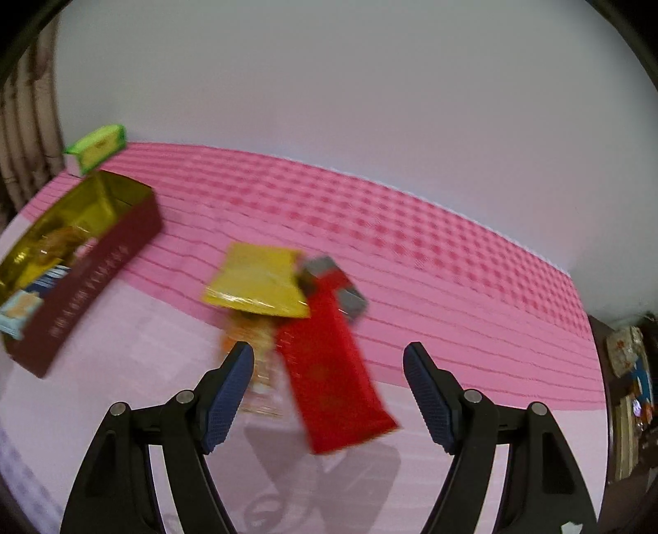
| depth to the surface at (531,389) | 19 centimeters |
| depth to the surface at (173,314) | 18 centimeters |
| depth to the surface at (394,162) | 35 centimeters |
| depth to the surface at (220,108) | 33 centimeters |
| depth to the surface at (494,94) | 22 centimeters |
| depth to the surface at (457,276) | 27 centimeters |
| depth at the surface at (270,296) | 17 centimeters |
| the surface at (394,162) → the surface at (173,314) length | 35 centimeters |
